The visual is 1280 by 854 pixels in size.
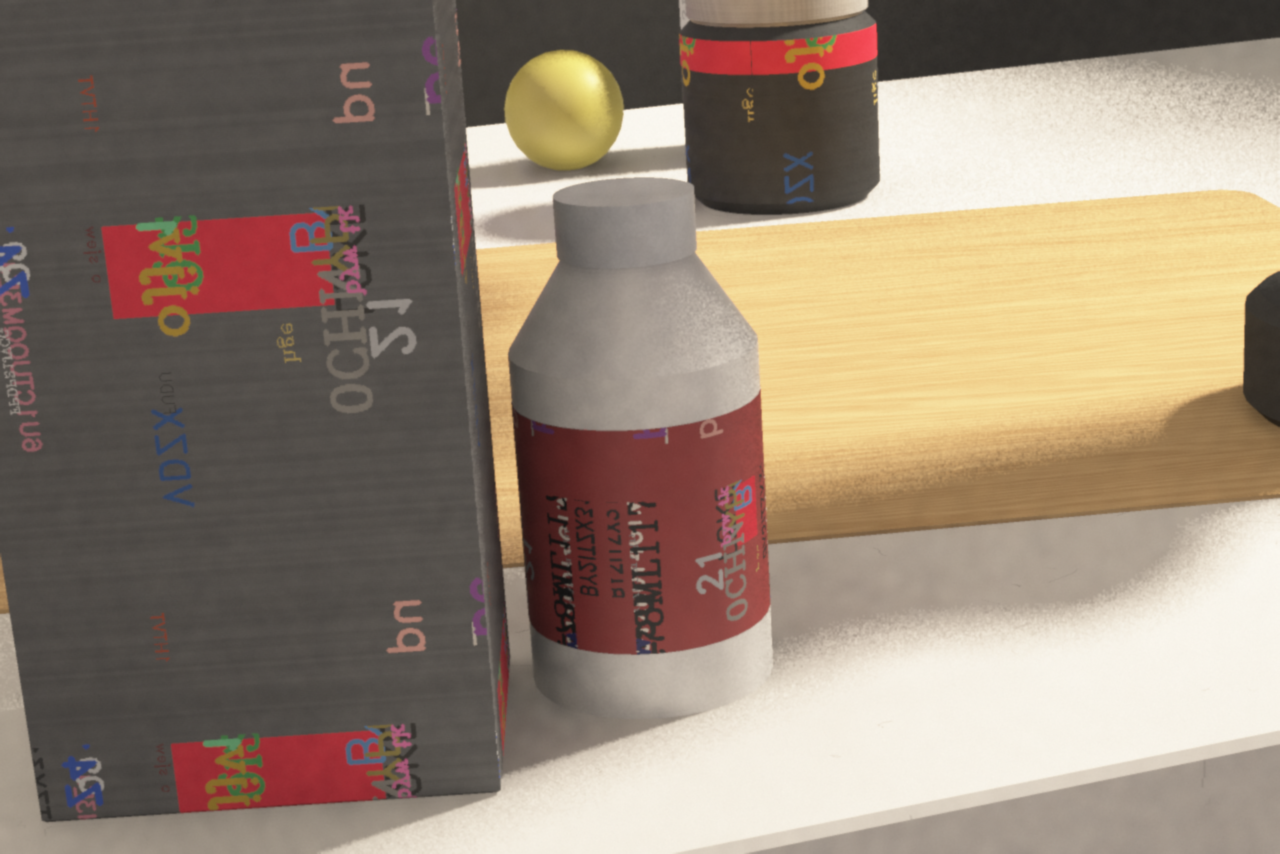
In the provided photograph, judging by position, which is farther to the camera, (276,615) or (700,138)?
(700,138)

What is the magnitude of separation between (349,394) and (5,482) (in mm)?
68

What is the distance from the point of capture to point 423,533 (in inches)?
17.19

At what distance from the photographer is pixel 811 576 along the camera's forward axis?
557 millimetres

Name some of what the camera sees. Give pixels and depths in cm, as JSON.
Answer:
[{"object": "jar", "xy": [780, 104], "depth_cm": 93.6}]

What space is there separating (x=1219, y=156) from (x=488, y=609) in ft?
2.16

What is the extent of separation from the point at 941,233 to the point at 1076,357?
0.19 metres

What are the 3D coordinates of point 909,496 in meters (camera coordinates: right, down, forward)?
(0.072, 0.019, 0.605)

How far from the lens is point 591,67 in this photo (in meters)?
1.06

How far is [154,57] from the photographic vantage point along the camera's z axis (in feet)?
1.34

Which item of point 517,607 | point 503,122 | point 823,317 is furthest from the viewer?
point 503,122

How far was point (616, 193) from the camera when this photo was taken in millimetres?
475

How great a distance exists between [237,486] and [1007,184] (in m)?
0.62

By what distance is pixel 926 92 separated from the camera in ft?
4.04

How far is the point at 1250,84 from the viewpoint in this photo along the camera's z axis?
1195 mm

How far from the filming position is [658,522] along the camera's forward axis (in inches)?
18.51

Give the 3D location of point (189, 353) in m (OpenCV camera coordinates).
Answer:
(-0.085, -0.014, 0.425)

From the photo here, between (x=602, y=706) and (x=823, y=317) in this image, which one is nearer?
(x=602, y=706)
